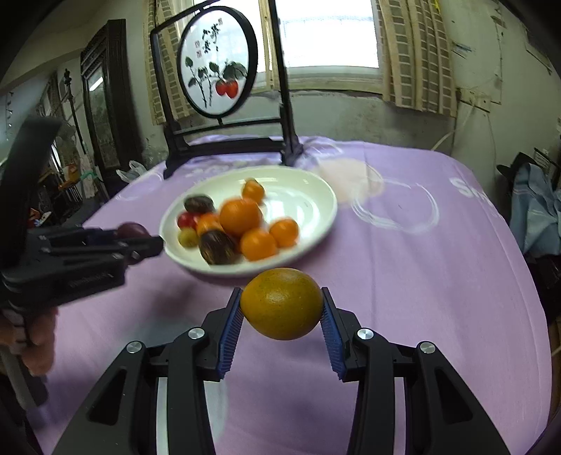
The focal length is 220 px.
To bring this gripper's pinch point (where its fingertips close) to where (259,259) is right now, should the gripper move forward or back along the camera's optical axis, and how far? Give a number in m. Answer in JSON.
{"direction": "forward", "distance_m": 0.092}

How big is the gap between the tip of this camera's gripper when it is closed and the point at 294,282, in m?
0.03

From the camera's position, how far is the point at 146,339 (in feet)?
0.60

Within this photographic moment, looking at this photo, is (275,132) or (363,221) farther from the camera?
(275,132)

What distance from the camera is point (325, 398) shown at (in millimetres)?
135

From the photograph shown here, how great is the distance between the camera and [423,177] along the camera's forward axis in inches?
13.58

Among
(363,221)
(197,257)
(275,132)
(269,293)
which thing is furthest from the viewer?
(275,132)

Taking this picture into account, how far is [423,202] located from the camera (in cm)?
29.1

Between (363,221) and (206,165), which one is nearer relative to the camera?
(363,221)

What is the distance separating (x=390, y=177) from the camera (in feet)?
1.17

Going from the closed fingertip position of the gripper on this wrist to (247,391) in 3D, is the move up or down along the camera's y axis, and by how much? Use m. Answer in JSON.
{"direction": "down", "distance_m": 0.091}

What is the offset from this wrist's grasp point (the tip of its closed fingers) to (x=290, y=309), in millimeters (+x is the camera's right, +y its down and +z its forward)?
(3, -4, -36)

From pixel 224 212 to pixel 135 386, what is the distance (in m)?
0.20

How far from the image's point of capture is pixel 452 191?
0.995 ft

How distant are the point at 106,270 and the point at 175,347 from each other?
6.8cm

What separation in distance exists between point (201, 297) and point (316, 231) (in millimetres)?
155

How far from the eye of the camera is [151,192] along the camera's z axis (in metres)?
0.45

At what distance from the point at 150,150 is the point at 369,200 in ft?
5.42

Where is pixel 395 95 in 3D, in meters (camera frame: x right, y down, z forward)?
(0.424, -0.535, 0.589)

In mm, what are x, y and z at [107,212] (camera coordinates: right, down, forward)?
(-437, -65, 410)

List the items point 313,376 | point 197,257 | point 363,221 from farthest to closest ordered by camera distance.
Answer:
point 363,221, point 197,257, point 313,376

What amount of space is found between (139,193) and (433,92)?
1062mm

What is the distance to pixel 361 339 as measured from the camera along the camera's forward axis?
0.233 ft

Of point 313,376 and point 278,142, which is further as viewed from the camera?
point 278,142

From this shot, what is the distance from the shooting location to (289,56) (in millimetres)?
812

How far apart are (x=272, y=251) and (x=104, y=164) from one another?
1.97 m

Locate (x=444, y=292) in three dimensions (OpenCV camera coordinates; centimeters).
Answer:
(17.6, 5.9, 17.9)
